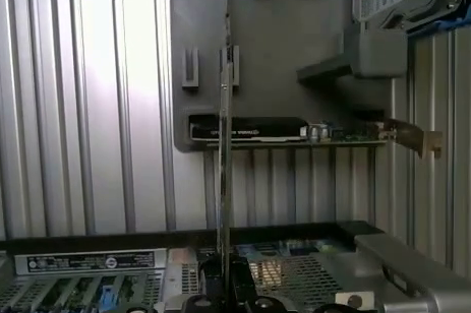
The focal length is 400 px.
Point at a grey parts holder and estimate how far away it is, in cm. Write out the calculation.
Position in the image: (286, 25)
Edges: (171, 33), (346, 28)
Size in the image = sqrt((346 - 171)^2 + (33 - 28)^2) = 175 px
Actual size ≈ 16.4 cm
Depth = focal length * actual size / size in the image = 400 * 16.4 / 175 = 37.5 cm
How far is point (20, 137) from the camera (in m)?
0.38
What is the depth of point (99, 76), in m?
0.38
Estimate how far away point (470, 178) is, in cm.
39.2
